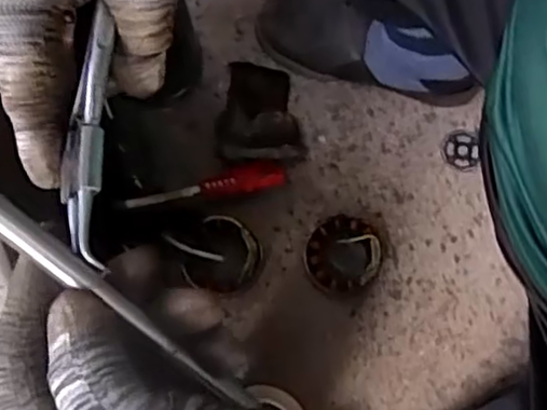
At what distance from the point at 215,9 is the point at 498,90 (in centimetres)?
53.0

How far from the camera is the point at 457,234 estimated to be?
31.33 inches

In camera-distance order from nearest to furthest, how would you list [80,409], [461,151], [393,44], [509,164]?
[80,409]
[509,164]
[393,44]
[461,151]

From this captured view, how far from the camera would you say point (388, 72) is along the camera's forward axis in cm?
76.0

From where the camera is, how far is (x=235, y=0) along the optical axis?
875mm

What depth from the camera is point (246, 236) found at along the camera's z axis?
2.507 ft

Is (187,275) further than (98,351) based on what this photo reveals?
Yes

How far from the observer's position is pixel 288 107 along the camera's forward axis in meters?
0.836

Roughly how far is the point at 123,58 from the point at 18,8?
0.154ft

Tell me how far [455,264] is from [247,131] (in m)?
0.281

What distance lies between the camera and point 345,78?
0.818m

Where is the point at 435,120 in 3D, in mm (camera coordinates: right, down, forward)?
(192, -101, 831)

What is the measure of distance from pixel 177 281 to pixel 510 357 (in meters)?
0.378

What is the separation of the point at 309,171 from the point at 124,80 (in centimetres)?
53.4

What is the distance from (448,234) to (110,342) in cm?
61.0

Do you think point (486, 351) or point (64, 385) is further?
point (486, 351)

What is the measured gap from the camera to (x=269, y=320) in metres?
0.782

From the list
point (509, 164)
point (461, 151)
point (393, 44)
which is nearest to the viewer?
point (509, 164)

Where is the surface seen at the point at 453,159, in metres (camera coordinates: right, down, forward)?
(0.211, -0.054, 0.815)

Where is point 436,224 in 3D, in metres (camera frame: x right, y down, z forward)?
(0.187, 0.023, 0.801)

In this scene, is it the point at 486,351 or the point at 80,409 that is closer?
the point at 80,409

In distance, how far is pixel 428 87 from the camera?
779mm

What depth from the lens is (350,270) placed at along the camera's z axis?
0.763 meters
